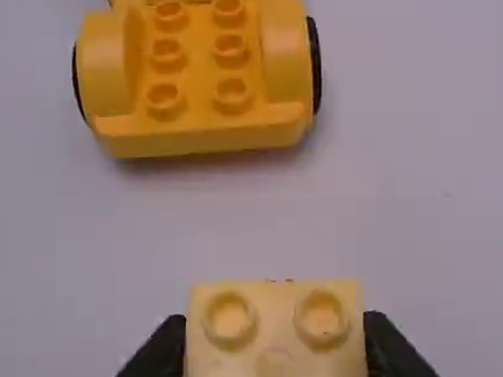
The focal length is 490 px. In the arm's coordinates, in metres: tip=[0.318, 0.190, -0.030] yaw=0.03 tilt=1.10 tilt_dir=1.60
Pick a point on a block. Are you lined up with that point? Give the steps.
Block: at (273, 362)
Where the gripper would land if it went straight down: (280, 342)
Offset right in the picture ≈ -0.001 m
Offset up in the picture ≈ -0.007 m
Picture right, in the arm's axes = (cos(yaw), sin(yaw)) = (cos(0.03), sin(0.03)) = (1.000, 0.030)
Picture up, in the arm's axes = (-sin(yaw), cos(yaw)) = (-0.030, 1.000)
Move = offset right * picture right + offset up * picture up = -0.001 * (1.000, 0.030) + (-0.007) * (-0.030, 1.000) = (-0.001, -0.007) m
Target = tip + move = (0.318, 0.190) + (-0.001, -0.007) = (0.317, 0.183) m
Distance to move = sqrt((-0.001)^2 + (-0.007)^2) = 0.007 m
Lined up (within 0.02 m)? 0.007 < 0.02, so yes
